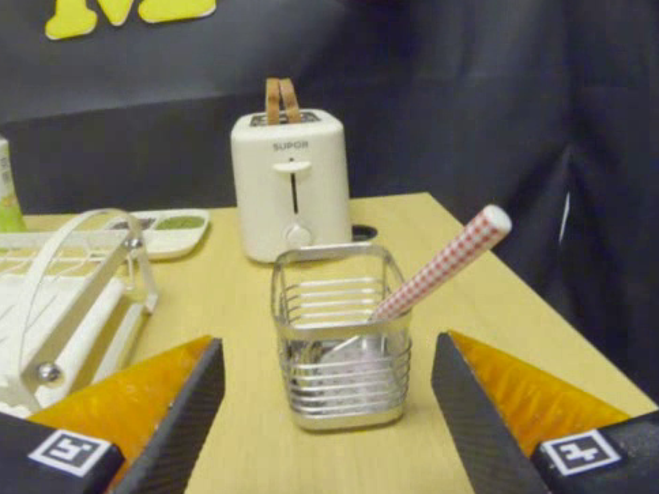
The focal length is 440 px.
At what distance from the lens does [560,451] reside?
0.07 m

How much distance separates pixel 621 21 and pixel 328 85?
56.4 centimetres

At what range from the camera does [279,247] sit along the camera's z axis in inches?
18.18

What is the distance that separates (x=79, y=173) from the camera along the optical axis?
731mm

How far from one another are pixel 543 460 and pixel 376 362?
153mm

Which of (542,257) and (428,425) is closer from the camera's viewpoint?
(428,425)

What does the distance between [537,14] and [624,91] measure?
26.6 centimetres

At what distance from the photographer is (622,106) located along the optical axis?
0.61 m

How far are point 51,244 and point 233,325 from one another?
183mm

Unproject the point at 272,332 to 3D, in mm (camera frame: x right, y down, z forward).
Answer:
(-47, 84, 362)

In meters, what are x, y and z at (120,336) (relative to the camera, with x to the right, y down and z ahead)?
(-0.164, 0.088, 0.316)

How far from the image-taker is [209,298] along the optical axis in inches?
16.45

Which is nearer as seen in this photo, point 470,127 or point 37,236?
point 37,236

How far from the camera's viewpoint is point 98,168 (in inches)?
28.85

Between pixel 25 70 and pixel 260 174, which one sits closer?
pixel 260 174

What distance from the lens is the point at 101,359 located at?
303mm

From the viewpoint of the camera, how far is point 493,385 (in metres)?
0.12

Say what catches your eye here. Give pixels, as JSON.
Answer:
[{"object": "spoon", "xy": [441, 264]}, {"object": "wire basket", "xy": [339, 334]}]
